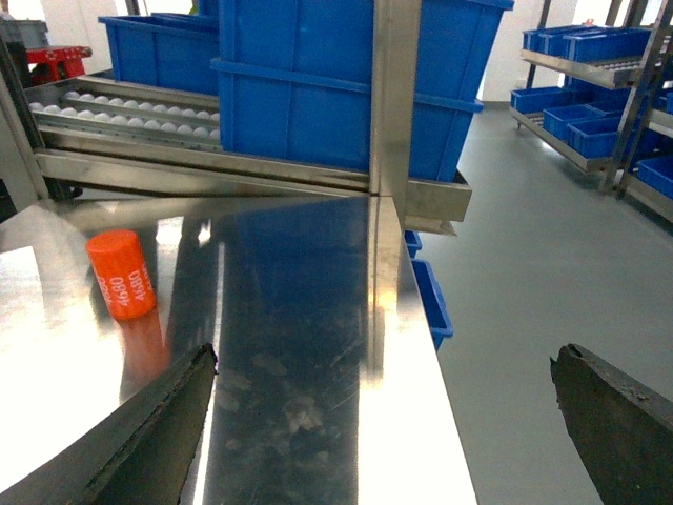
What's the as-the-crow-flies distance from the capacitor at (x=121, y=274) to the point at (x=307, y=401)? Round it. 22 cm
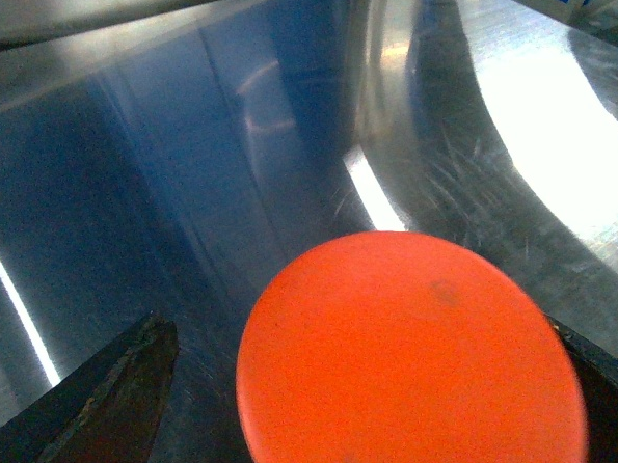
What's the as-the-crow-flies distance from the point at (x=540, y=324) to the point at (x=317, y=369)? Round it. 4 cm
